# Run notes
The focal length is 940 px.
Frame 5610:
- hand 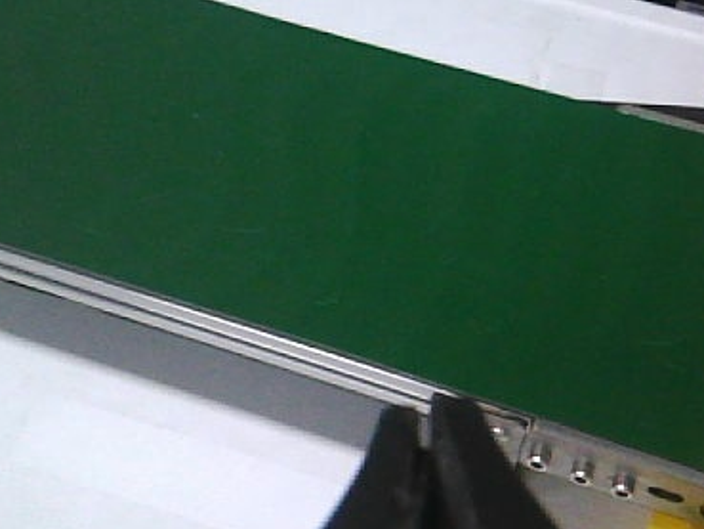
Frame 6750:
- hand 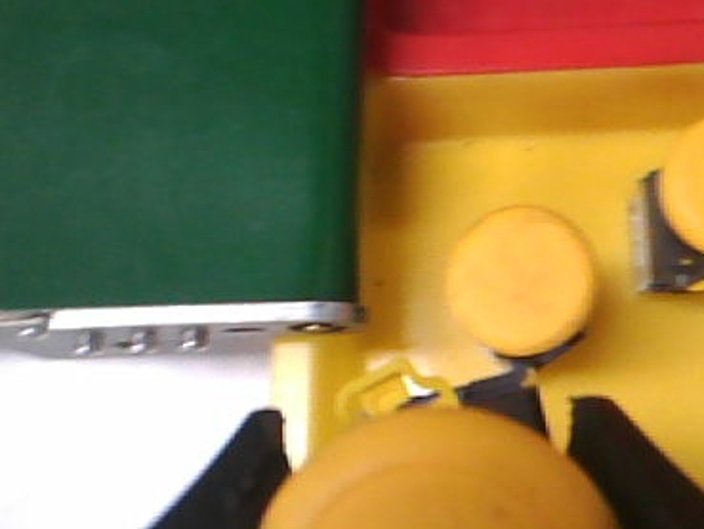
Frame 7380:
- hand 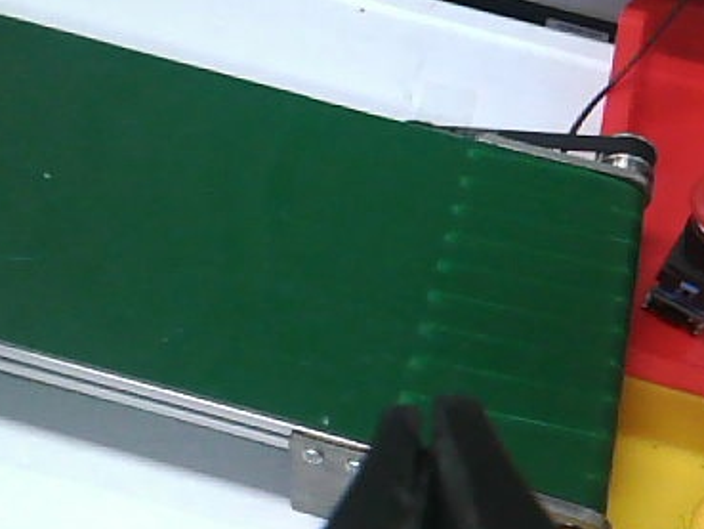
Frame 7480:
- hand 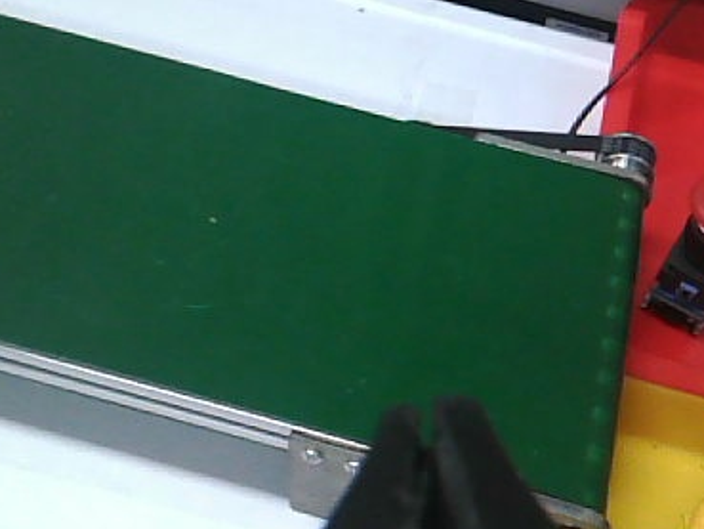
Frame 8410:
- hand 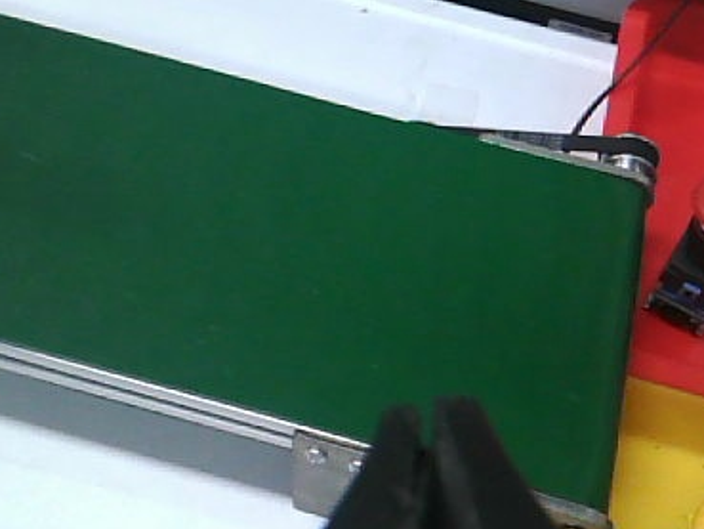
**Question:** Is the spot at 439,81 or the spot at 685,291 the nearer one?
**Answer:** The spot at 685,291.

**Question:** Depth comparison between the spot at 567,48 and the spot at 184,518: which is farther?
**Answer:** The spot at 567,48.

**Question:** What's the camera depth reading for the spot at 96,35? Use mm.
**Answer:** 522 mm.

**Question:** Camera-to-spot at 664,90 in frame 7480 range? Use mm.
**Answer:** 518 mm.

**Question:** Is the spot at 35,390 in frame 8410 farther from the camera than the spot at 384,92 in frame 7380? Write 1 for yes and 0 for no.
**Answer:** 0

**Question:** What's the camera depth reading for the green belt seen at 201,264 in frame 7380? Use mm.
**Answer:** 360 mm.

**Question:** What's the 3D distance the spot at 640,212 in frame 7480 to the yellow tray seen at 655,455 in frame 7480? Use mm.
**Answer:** 104 mm.

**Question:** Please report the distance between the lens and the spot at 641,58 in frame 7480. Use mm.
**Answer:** 488 mm.

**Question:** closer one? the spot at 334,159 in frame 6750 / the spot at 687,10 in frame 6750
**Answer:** The spot at 334,159 in frame 6750.

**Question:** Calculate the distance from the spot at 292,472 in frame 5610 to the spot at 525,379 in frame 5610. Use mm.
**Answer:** 107 mm.

